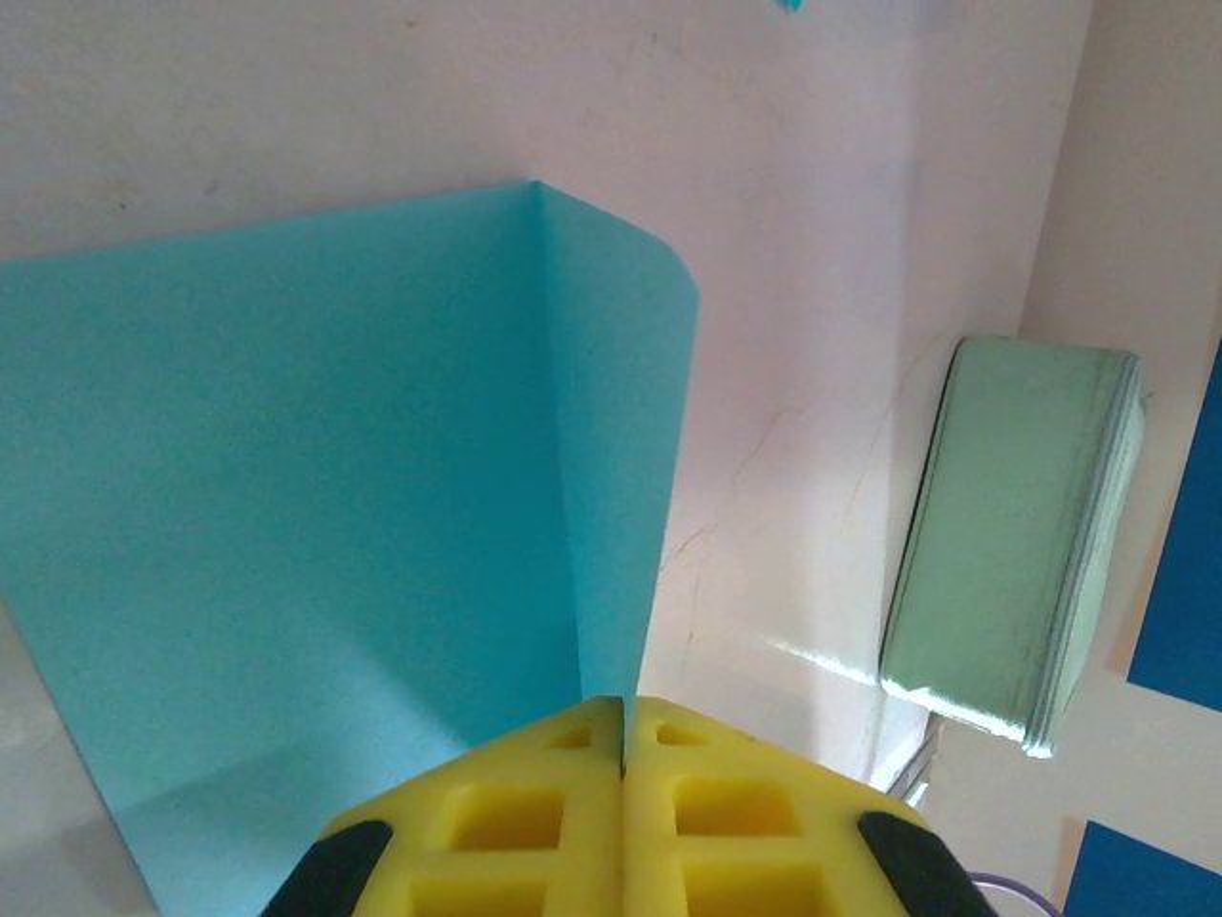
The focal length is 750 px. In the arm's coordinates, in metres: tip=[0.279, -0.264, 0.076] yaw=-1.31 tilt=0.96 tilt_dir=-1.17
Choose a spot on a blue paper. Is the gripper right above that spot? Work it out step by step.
Blue paper: pixel (337, 467)
Going straight down, the gripper lands at: (337, 600)
Error right in the image ~ 0.003 m
Error up in the image ~ 0.023 m
Image right, in the arm's axes = (cos(yaw), sin(yaw)) = (cos(-1.31), sin(-1.31)) = (0.258, -0.966)
Image up, in the arm's axes = (-sin(yaw), cos(yaw)) = (0.966, 0.258)
Move = error right * image right + error up * image up = 0.003 * (0.258, -0.966) + 0.023 * (0.966, 0.258) = (0.023, 0.003) m
Goal = tip + move = (0.279, -0.264) + (0.023, 0.003) = (0.302, -0.261) m
Length of the move = sqrt(0.023**2 + 0.003**2) = 0.023 m
Lined up (within 0.02 m)? 0.023 >= 0.02, so no
